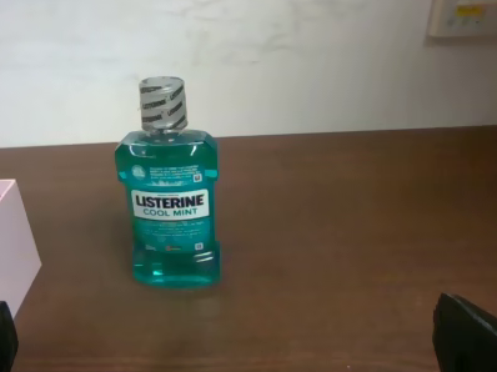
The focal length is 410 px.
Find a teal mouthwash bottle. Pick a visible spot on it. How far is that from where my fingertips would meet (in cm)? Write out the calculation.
Where the fingertips would meet: pixel (207, 323), depth: about 9.5 cm
Teal mouthwash bottle: pixel (166, 155), depth: about 29.8 cm
Ahead = object depth - fingertip depth = 29.8 - 9.5 = 20.3 cm
Right of the fingertips: about -3.1 cm
Down from the fingertips: about -4.9 cm
Straight-line distance = sqrt(ahead^2 + right^2 + down^2) = sqrt(20.3^2 + (-3.1)^2 + (-4.9)^2) = 21.1 cm
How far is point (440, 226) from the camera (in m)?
0.42
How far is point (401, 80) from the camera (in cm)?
60.6
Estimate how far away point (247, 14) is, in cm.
55.3
